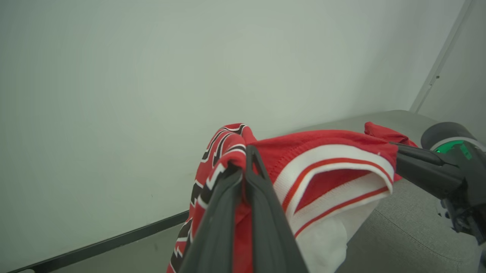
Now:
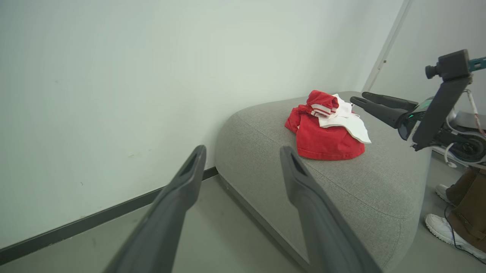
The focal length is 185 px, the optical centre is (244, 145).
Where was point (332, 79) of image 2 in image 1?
[380, 99]
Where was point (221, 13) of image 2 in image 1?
[276, 51]
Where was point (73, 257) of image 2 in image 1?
[139, 258]
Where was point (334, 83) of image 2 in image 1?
[382, 103]
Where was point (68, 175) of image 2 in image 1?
[142, 189]
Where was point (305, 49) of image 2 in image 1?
[353, 74]
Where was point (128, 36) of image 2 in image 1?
[200, 79]
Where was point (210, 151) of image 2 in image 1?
hidden
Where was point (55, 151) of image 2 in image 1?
[136, 170]
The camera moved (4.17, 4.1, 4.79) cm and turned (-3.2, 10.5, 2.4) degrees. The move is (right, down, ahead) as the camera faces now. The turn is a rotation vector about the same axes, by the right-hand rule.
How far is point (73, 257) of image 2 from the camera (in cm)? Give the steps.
Same point in image 1: (139, 258)
Lens distortion: too large to triangulate
Depth by eye: about 44.0 cm
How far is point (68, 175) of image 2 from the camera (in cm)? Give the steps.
Same point in image 1: (142, 189)
Lens distortion: too large to triangulate
Depth by eye: about 40.7 cm
